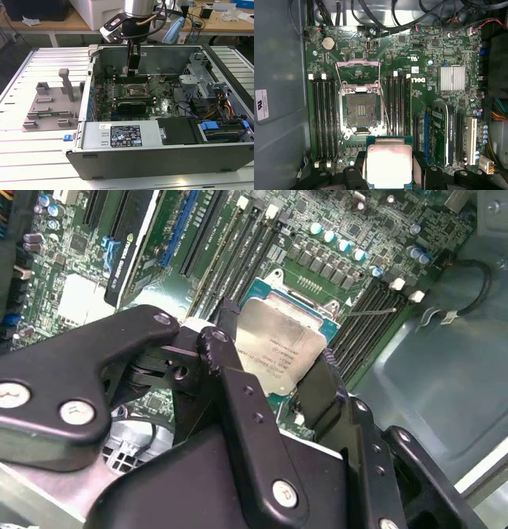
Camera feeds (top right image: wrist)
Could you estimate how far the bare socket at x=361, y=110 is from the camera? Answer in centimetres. 27.3
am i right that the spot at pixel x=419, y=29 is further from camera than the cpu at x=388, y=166 yep
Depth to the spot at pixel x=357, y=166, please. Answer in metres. 0.119
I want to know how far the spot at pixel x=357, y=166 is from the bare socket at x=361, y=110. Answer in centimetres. 15.7
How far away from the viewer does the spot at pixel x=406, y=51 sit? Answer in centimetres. 27.2
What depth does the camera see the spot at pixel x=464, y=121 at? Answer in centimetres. 29.0
